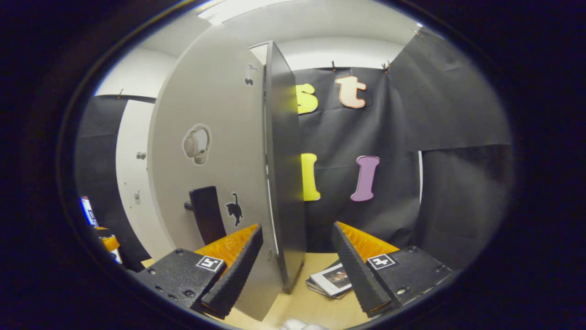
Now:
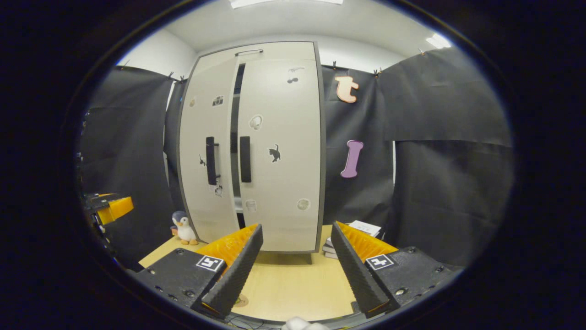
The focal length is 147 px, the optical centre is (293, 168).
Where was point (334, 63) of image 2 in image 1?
[332, 63]
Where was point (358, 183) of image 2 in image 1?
[375, 206]
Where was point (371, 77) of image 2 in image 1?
[380, 74]
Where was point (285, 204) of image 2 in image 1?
hidden
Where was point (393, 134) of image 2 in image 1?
[415, 142]
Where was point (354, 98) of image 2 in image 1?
[362, 101]
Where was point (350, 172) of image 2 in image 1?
[363, 194]
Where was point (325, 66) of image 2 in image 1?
[323, 68]
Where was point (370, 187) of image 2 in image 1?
[390, 211]
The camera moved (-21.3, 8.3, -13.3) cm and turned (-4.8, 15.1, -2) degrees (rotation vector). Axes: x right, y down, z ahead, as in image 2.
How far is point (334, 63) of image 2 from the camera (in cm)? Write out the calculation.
Match in image 1: (332, 63)
Lens distortion: too large to triangulate
Estimated depth ~ 83.9 cm
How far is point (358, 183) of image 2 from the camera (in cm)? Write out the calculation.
Match in image 1: (375, 206)
Lens distortion: too large to triangulate
Estimated depth ~ 98.3 cm
